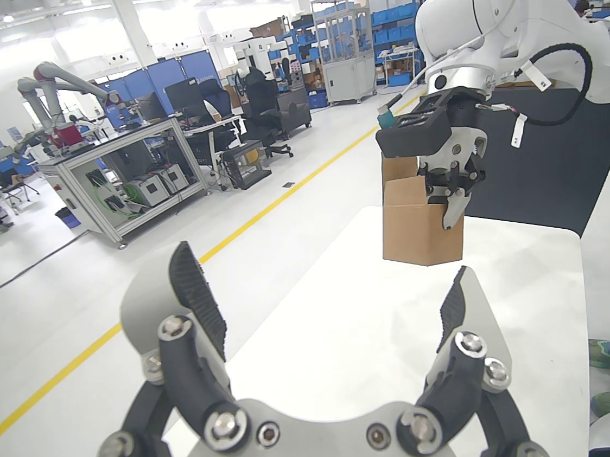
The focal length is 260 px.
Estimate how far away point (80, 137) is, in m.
2.290
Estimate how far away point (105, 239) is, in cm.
287.2
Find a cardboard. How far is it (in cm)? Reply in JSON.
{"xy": [414, 236], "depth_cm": 34.4}
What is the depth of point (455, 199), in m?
0.318
